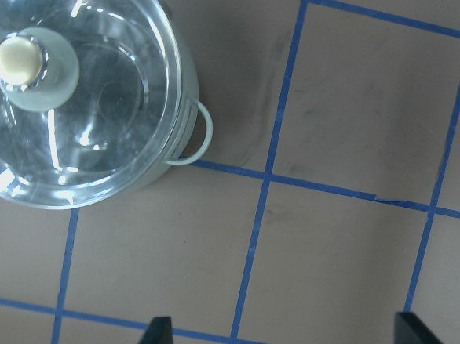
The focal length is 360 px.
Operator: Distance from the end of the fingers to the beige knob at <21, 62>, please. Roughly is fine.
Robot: 28 centimetres.
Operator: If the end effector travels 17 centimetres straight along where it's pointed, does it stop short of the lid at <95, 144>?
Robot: Yes.
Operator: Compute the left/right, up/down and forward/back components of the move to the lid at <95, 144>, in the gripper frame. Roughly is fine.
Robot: 18 centimetres left, 8 centimetres up, 22 centimetres forward.
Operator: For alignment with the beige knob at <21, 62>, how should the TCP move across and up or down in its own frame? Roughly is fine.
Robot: 19 centimetres left, 14 centimetres up.
